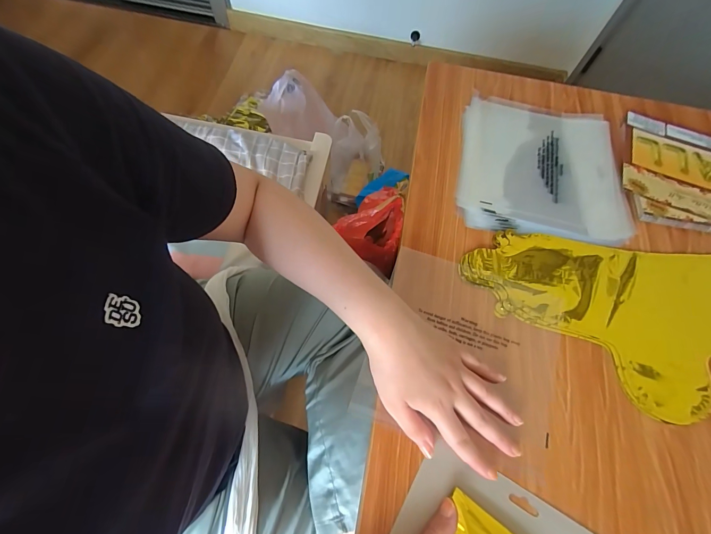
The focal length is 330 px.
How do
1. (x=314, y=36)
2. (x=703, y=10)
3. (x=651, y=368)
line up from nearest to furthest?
(x=651, y=368)
(x=703, y=10)
(x=314, y=36)

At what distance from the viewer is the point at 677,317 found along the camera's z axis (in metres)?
0.383

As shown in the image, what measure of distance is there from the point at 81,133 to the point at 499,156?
1.463ft

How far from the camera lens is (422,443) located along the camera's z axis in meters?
0.313

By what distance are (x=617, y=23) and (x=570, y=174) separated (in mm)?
1265

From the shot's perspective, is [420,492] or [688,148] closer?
[420,492]

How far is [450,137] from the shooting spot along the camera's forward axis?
46.4 centimetres

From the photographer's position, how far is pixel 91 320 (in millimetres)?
200

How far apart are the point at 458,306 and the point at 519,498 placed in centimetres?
18.6

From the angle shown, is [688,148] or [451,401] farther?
[688,148]

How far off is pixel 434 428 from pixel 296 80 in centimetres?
124.6

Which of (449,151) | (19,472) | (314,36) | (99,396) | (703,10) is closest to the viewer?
(19,472)

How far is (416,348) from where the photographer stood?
308 mm

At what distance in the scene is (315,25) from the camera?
62.74 inches

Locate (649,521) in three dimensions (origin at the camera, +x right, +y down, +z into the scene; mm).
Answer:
(270, 233, 305)

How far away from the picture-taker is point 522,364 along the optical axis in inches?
14.04

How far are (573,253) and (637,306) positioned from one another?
0.297ft

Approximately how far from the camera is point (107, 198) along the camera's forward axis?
8.21 inches

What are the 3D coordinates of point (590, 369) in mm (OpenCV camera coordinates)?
(253, 111, 358)

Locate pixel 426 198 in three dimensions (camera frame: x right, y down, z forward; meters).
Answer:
(0.095, -0.092, 0.443)

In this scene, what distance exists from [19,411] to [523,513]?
37.9cm

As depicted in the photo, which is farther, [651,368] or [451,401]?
[651,368]

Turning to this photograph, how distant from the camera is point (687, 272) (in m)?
0.406
